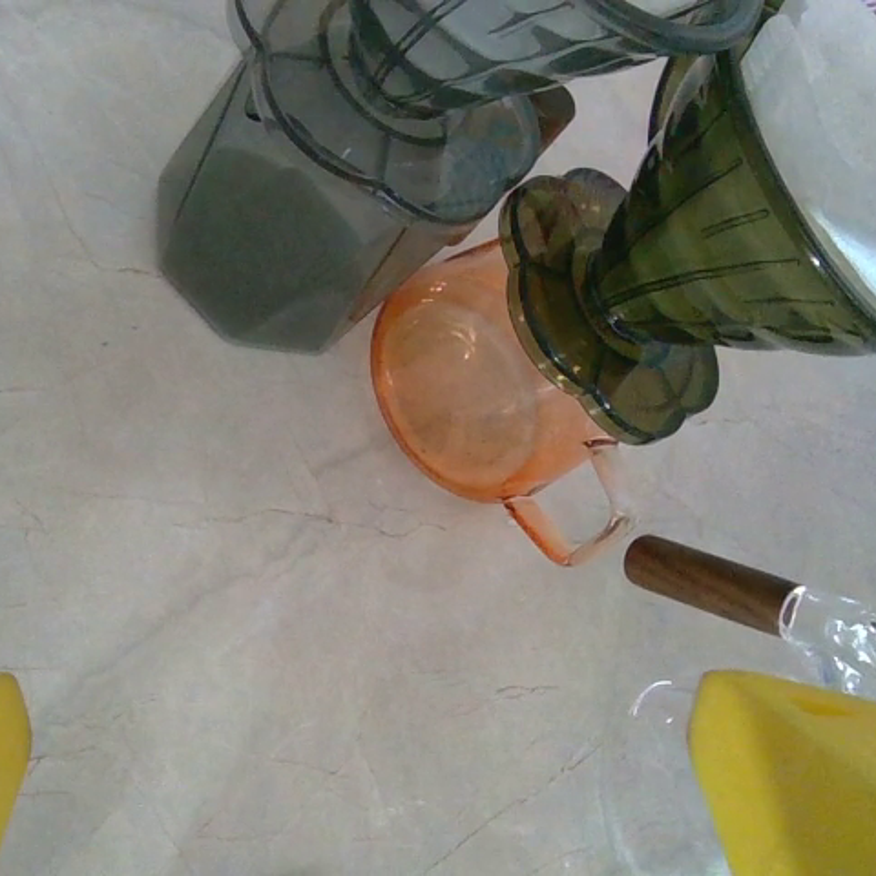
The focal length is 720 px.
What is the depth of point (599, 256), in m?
0.218
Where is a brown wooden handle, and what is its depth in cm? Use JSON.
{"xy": [734, 592], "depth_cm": 25.6}
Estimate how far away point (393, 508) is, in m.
0.278
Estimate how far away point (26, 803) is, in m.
0.192
